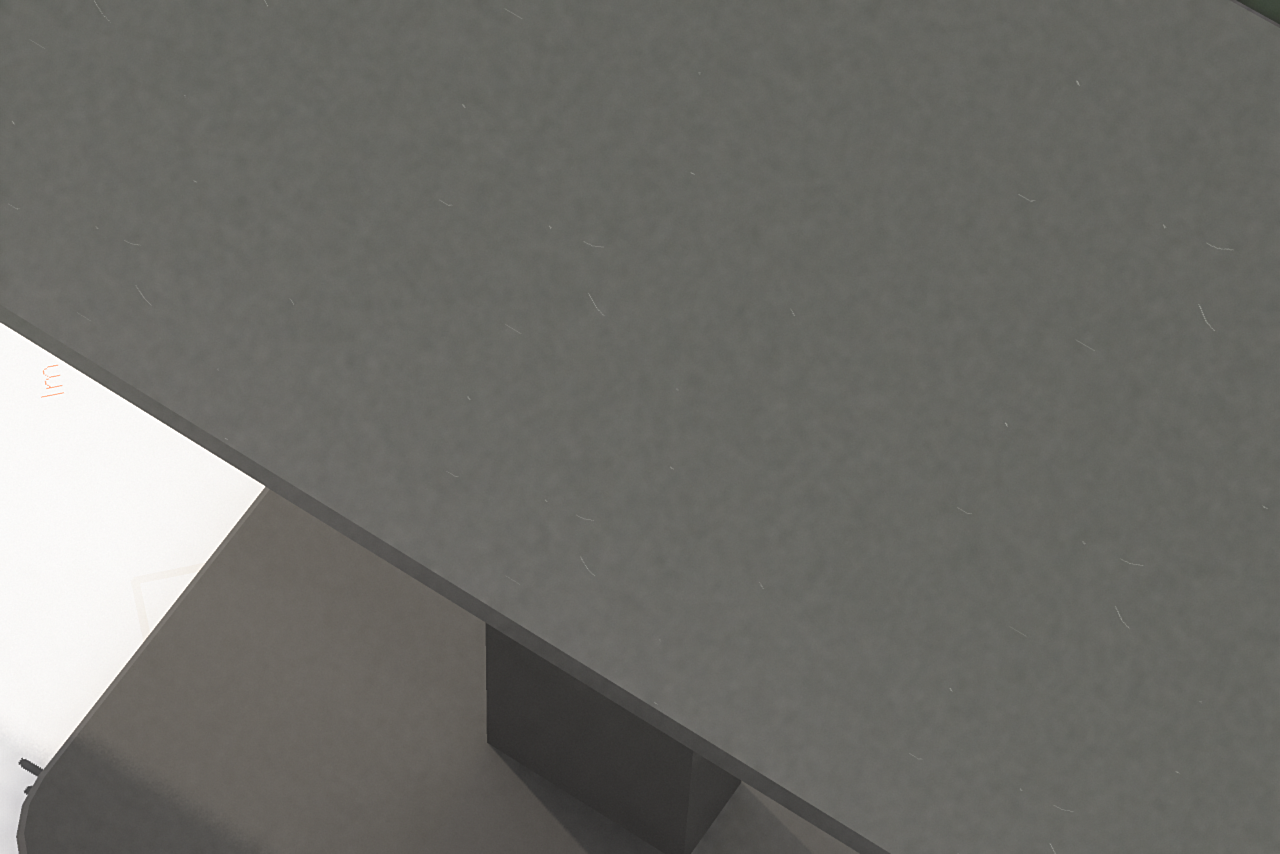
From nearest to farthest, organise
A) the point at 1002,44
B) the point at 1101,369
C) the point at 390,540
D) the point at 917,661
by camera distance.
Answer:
the point at 1002,44, the point at 1101,369, the point at 917,661, the point at 390,540

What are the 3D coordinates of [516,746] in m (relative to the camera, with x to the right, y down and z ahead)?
(-0.029, 0.074, 1.081)

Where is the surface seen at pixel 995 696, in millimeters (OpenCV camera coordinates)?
(67, 51, 876)

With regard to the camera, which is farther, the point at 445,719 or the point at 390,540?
the point at 445,719

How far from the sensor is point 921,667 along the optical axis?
0.885 metres

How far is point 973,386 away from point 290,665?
35.1 cm

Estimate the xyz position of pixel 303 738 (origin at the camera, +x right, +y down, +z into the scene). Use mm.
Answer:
(-79, 73, 1090)

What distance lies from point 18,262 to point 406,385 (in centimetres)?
11.5

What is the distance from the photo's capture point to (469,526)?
0.963 metres

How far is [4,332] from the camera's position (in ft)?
3.766

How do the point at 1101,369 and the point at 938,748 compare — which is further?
the point at 938,748

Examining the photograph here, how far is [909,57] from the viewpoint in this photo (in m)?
0.710

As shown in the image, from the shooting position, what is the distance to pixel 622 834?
3.546 feet

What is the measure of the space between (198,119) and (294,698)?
245 millimetres

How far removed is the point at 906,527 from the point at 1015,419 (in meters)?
0.063

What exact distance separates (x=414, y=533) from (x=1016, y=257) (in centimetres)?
27.2

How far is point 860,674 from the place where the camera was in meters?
0.905

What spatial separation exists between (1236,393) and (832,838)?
1.205 ft

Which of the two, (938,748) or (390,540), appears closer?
(938,748)

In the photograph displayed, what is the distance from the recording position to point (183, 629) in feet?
3.615

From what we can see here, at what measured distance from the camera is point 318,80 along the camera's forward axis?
0.838 meters

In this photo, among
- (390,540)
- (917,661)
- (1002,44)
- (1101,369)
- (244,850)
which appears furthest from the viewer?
(244,850)

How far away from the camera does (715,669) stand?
0.946 m
